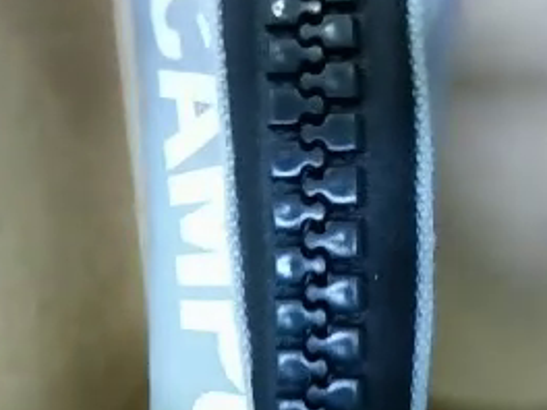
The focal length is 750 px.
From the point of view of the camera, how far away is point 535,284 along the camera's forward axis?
0.214 m

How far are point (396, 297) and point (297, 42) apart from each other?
41 mm

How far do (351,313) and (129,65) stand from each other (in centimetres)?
15.3

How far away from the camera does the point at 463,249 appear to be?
0.220 m

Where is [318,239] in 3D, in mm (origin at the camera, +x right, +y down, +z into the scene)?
(7, 5, 113)

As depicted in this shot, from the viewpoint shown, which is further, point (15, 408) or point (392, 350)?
point (15, 408)

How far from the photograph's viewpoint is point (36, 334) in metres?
0.198

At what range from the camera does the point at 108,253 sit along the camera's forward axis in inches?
9.14

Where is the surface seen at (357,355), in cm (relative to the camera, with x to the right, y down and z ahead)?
(1.3, 2.3, 11.4)

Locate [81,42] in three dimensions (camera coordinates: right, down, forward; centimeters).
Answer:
(-5.6, -5.0, 22.1)

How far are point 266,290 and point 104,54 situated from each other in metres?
0.142

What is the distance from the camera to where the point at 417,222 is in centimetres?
11.4

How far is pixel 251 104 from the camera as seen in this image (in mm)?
117

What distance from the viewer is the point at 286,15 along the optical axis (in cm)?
11.4

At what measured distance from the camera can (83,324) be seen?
0.720ft

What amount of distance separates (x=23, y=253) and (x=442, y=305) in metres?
0.123

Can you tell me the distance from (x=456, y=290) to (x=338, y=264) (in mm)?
119

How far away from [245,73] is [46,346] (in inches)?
4.73

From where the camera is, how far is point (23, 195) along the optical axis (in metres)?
0.197
